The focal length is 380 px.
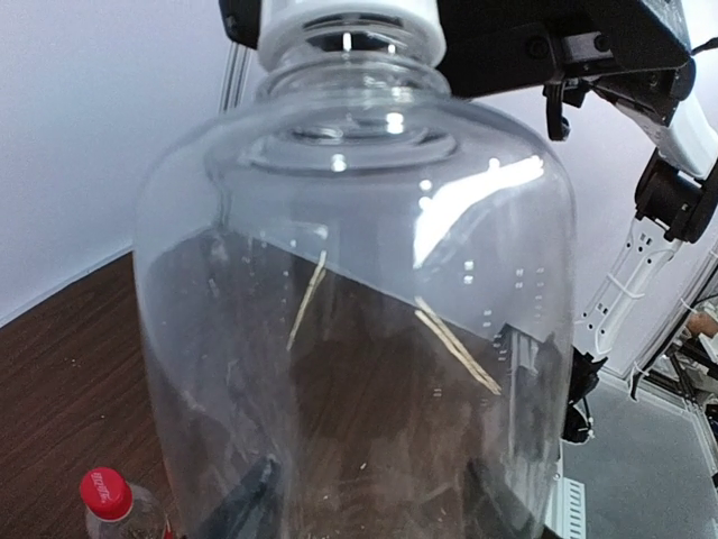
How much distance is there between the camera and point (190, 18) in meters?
0.503

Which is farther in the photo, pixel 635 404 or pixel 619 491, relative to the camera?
pixel 635 404

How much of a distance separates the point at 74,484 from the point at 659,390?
1.048 metres

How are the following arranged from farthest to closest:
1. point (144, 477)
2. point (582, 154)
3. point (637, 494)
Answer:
1. point (582, 154)
2. point (637, 494)
3. point (144, 477)

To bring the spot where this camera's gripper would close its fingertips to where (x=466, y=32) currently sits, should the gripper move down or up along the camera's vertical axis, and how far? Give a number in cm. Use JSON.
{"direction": "up", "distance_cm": 13.6}

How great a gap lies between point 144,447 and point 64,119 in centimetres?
44.9

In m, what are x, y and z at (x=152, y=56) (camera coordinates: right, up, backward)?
(-0.356, 0.367, -0.475)

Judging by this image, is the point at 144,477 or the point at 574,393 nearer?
the point at 144,477

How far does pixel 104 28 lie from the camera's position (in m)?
0.367

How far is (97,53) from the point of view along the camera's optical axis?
1.240ft

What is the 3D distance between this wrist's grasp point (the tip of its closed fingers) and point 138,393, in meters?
0.405

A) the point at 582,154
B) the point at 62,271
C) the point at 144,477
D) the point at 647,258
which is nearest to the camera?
the point at 144,477

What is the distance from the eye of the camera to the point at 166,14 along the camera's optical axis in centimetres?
45.2

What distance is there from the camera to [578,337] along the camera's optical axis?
44.4 cm

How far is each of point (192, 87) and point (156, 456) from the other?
625 mm

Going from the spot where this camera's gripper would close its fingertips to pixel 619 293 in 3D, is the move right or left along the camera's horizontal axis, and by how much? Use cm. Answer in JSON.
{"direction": "right", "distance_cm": 30.4}

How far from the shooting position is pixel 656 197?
0.342 meters

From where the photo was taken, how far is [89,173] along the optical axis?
464 mm

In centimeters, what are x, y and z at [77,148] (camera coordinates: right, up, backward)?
(-43.3, 19.6, -42.5)

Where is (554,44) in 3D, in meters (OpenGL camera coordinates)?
(0.060, 0.076, -0.096)

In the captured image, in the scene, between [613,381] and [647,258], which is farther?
[613,381]

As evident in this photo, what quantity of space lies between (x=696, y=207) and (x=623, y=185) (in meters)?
0.269

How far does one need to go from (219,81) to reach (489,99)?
1.731 feet

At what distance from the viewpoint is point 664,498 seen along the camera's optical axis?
0.416m

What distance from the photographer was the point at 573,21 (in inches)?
3.54

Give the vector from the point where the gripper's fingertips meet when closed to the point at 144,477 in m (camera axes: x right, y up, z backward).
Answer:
(-0.228, -0.146, -0.208)

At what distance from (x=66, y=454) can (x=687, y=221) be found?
71.5cm
